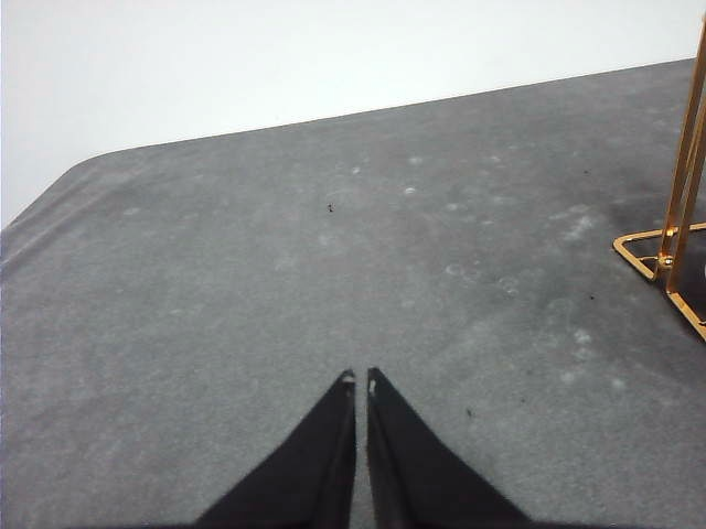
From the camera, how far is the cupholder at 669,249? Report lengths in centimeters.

29.9

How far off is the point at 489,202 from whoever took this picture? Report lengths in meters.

0.433

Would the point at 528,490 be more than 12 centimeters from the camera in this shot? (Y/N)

Y

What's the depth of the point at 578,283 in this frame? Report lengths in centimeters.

32.6

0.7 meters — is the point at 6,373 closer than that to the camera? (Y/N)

Y

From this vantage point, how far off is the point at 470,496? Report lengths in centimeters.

7.2

